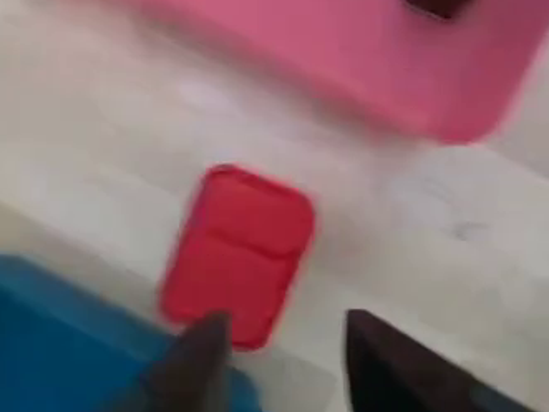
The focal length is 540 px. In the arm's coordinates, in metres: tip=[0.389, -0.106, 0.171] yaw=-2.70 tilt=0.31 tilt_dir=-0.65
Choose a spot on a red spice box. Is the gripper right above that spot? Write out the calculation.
Red spice box: at (236, 255)
Spot straight below the gripper: (301, 263)
Gap right in the picture: about -0.024 m
Gap up in the picture: about 0.004 m
Picture right, in the arm's axes = (cos(yaw), sin(yaw)) = (cos(-2.70), sin(-2.70)) = (-0.904, -0.427)
Picture up, in the arm's axes = (-sin(yaw), cos(yaw)) = (0.427, -0.904)
Move = gap right * picture right + gap up * picture up = -0.024 * (-0.904, -0.427) + 0.004 * (0.427, -0.904) = (0.023, 0.007) m
Goal = tip + move = (0.389, -0.106) + (0.023, 0.007) = (0.412, -0.099) m
Distance to move = sqrt(0.023^2 + 0.007^2) = 0.024 m
Lined up (within 0.02 m)? 0.024 >= 0.02, so no
